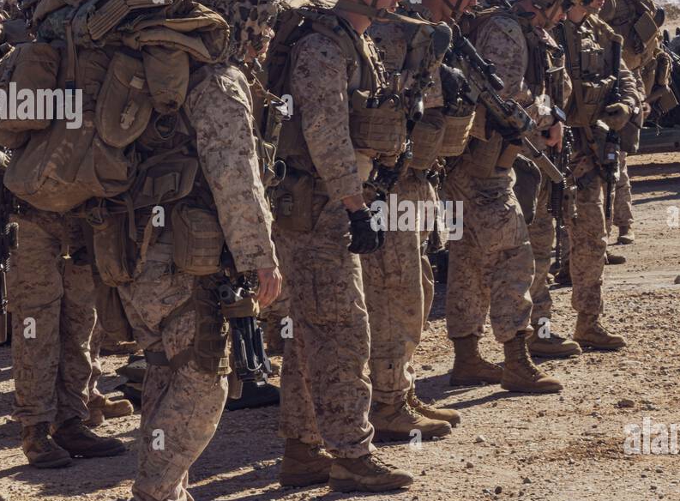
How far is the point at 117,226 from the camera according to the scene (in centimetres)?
540

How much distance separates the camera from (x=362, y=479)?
21.4 feet

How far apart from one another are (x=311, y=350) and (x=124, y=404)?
7.77ft

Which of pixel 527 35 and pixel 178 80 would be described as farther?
pixel 527 35

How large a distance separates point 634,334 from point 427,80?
359 cm

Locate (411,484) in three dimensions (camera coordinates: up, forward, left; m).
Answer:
(-1.12, 6.63, -0.34)

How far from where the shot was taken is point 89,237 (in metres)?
6.03

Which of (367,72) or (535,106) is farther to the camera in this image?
(535,106)

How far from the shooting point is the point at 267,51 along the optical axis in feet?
20.5

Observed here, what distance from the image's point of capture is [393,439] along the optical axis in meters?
7.47

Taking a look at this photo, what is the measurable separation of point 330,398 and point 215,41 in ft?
6.13

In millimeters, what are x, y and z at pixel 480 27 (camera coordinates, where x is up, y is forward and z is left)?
(1328, 8278, -839)

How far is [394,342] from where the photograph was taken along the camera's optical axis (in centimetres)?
733

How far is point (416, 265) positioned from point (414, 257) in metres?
0.04

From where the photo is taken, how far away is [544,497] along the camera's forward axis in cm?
642

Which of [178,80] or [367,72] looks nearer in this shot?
[178,80]

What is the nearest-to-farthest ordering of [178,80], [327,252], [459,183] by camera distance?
1. [178,80]
2. [327,252]
3. [459,183]

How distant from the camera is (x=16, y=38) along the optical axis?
9763mm

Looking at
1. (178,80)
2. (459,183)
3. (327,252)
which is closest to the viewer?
(178,80)

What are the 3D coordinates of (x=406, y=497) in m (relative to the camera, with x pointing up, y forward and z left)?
(-1.15, 6.48, -0.31)

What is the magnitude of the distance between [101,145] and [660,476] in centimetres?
313

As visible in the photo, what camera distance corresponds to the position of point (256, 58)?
5986 mm

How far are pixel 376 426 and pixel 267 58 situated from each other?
84.1 inches
